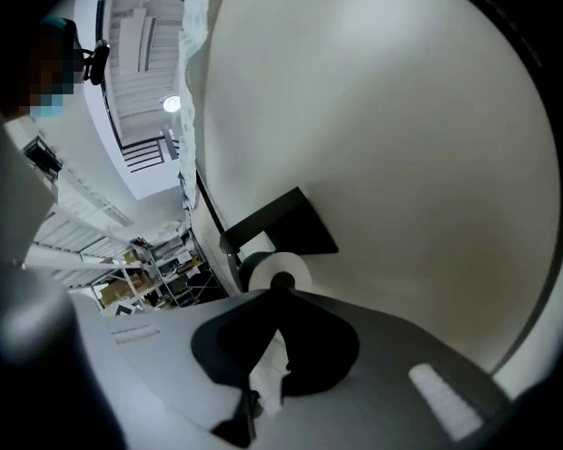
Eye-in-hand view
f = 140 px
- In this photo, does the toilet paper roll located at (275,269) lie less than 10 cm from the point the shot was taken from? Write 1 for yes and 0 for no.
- 0
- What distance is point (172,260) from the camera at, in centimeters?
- ~248.4 cm
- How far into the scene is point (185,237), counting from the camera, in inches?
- ~106.9 in
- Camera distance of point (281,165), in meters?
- ~0.170 m
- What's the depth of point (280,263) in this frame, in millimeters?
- ~171 mm
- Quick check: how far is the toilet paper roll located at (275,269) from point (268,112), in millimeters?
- ~195 mm
